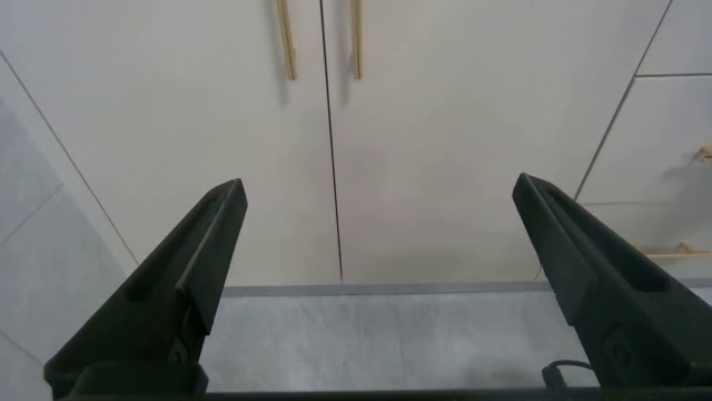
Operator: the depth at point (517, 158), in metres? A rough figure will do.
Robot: Depth: 0.54 metres.
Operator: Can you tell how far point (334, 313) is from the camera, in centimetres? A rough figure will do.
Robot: Looks like 79 centimetres.
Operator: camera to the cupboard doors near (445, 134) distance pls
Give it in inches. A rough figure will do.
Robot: That's 20 inches.
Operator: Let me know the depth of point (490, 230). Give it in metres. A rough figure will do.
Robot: About 0.63 metres.
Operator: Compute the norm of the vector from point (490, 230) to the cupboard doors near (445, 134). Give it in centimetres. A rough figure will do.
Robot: Estimated: 22 centimetres.
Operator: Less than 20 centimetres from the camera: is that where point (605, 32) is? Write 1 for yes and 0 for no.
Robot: 0
